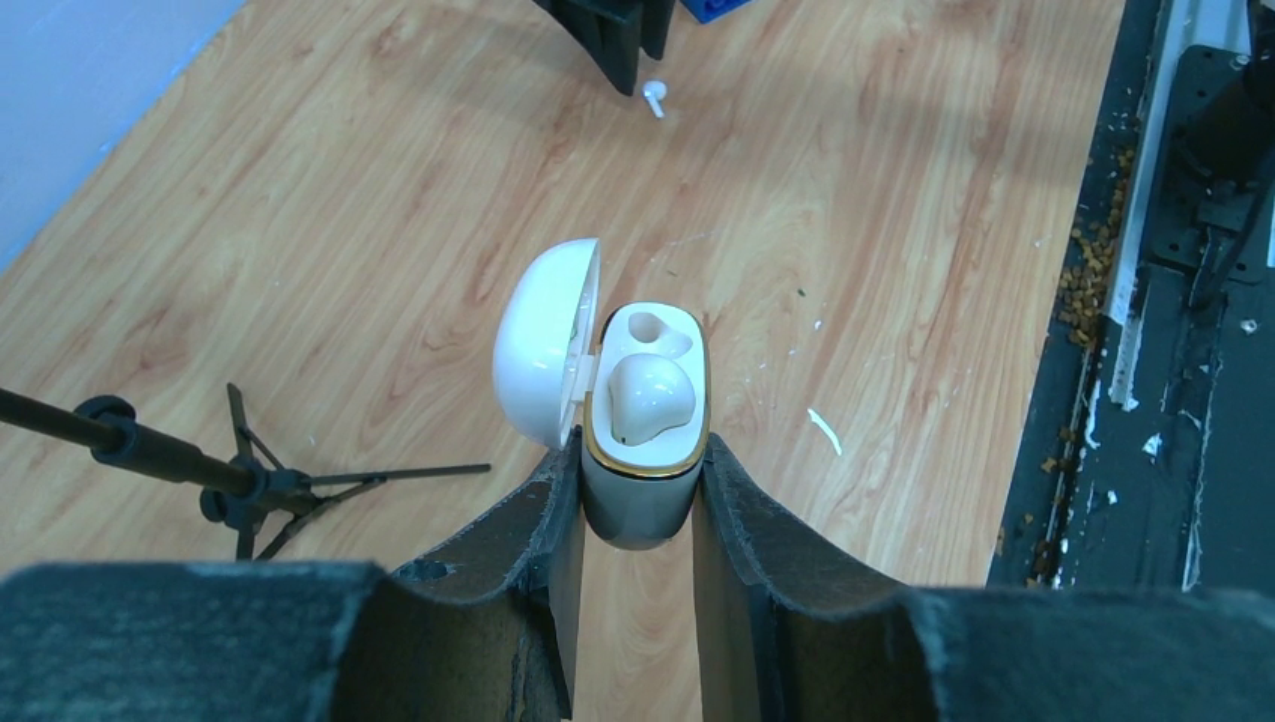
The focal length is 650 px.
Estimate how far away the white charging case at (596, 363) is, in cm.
11.3
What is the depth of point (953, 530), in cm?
37.4
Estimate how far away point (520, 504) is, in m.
0.10
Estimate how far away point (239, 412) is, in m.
0.40
